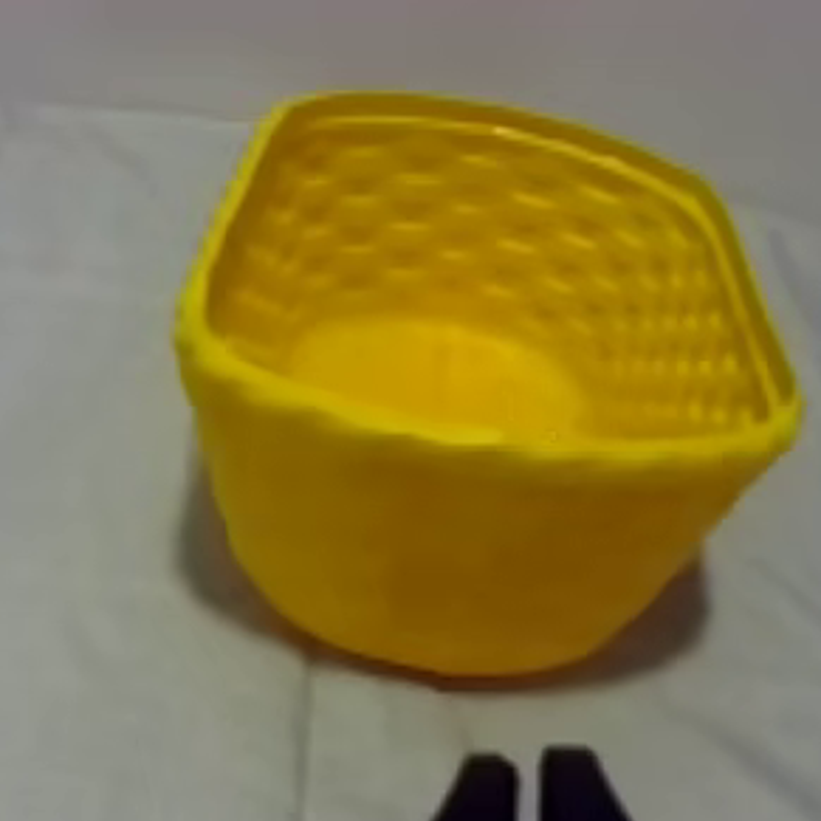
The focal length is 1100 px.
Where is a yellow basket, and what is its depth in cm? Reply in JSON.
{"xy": [492, 387], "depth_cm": 45.4}
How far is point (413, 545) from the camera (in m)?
0.29
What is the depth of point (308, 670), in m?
0.33
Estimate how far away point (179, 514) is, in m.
0.36
